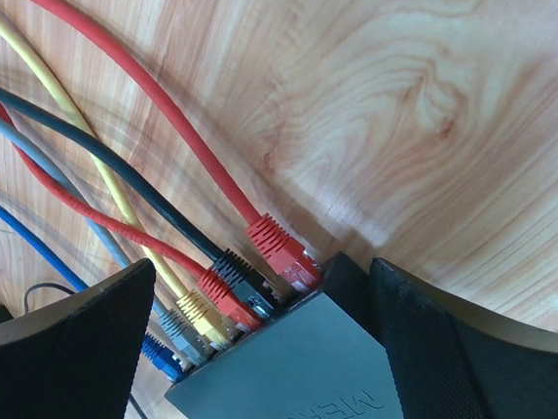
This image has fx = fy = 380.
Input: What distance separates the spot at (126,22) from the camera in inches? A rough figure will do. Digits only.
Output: 6
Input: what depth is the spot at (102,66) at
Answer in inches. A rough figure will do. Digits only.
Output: 6
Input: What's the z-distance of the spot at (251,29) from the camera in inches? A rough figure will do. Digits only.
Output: 5
